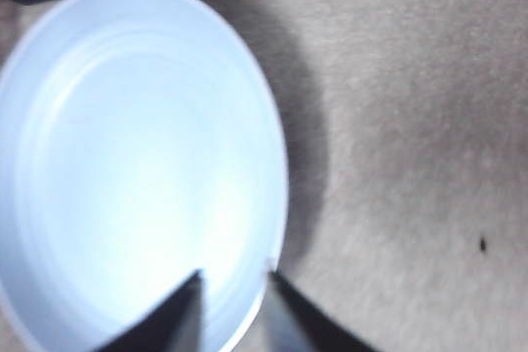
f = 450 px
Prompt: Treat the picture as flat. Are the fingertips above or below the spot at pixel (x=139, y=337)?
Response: above

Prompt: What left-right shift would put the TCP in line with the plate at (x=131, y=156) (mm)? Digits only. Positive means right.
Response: -57

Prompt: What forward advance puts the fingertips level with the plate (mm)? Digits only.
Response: 129

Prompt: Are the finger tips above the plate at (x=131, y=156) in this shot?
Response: no

